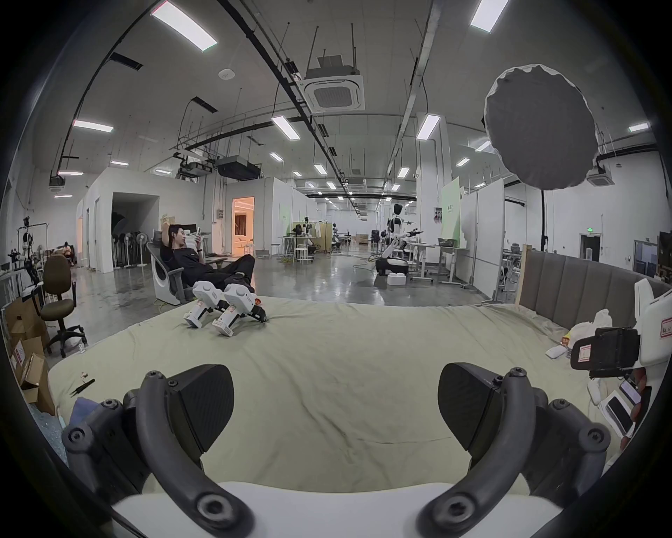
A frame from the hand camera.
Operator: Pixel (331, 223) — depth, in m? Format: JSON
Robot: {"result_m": 7.17}
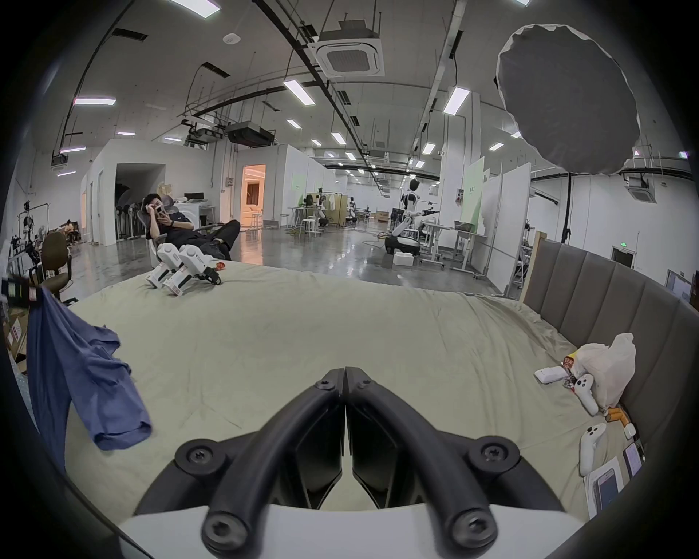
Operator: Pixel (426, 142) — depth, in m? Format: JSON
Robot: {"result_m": 5.62}
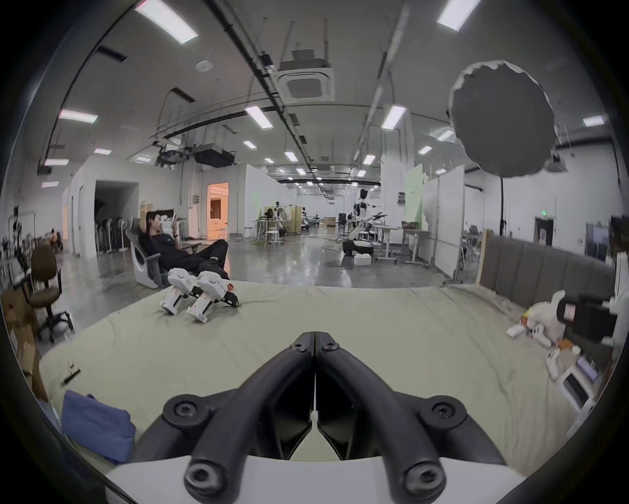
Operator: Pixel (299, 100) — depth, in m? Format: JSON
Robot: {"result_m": 2.84}
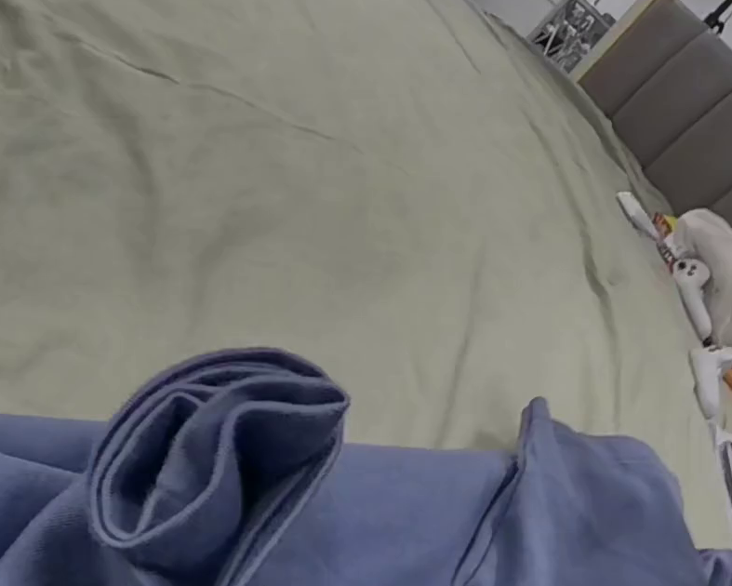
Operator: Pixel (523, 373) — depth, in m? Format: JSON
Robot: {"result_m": 0.30}
